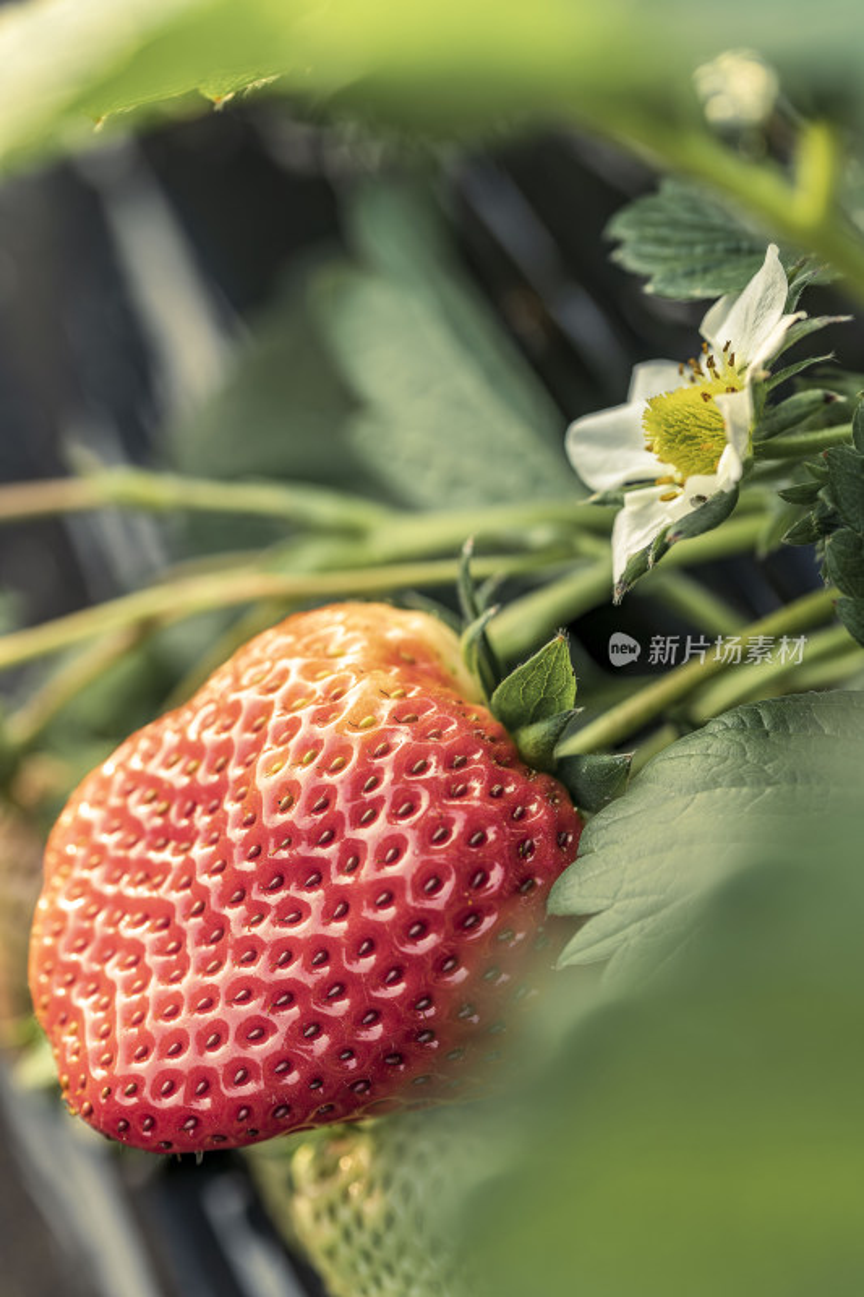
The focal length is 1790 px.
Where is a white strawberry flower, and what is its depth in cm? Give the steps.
Position in the image: (684, 419)
Edges: (613, 571), (785, 273)
Size in the image = sqrt((785 - 613)**2 + (571 - 273)**2) = 344 px
Actual size ~ 2.6 cm
Distance = focal length * actual size / size in the image = 1790 * 2.6 / 344 = 13.5 cm
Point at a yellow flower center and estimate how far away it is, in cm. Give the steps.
Position in the image: (692, 417)
Edges: (665, 479), (727, 344)
Size in the image = sqrt((727 - 665)**2 + (479 - 344)**2) = 149 px
Actual size ~ 1.1 cm
Distance = focal length * actual size / size in the image = 1790 * 1.1 / 149 = 13.2 cm
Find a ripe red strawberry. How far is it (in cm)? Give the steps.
Position in the image: (294, 890)
Edges: (85, 1114), (474, 686)
Size in the image = sqrt((474 - 85)**2 + (1114 - 686)**2) = 578 px
Actual size ~ 4.5 cm
Distance = focal length * actual size / size in the image = 1790 * 4.5 / 578 = 13.9 cm
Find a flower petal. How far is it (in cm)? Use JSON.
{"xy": [749, 312], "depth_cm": 13.2}
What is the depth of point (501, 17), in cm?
9.3
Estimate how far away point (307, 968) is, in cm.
13.7
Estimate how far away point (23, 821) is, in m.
0.20
